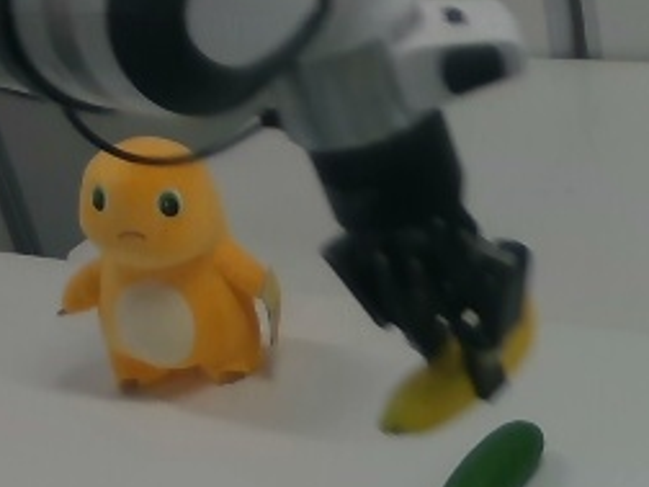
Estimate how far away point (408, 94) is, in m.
0.767
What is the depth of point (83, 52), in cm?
67.6
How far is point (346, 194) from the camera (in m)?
0.803
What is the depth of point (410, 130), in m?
0.799
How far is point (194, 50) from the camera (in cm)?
66.6
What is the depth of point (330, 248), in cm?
88.7
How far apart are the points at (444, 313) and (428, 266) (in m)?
0.030
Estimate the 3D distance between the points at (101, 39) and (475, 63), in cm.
19.0
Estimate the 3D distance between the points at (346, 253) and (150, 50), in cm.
24.1
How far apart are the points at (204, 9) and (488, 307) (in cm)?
23.7
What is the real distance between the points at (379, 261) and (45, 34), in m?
0.226
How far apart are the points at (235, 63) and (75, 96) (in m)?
0.089
